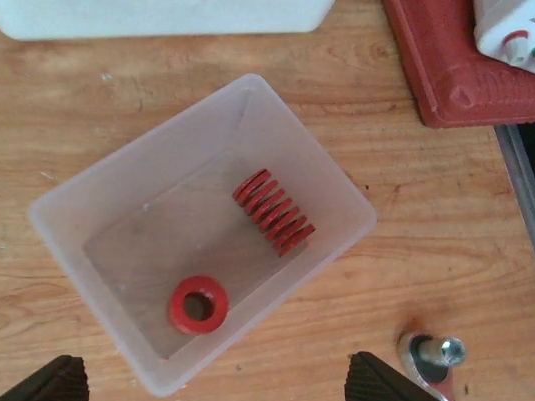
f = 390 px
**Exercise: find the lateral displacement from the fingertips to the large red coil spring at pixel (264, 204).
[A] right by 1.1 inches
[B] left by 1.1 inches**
[A] right by 1.1 inches

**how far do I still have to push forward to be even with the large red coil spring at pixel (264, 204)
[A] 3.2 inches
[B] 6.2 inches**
[B] 6.2 inches

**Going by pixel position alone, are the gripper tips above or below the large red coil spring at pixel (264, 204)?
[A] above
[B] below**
[B] below

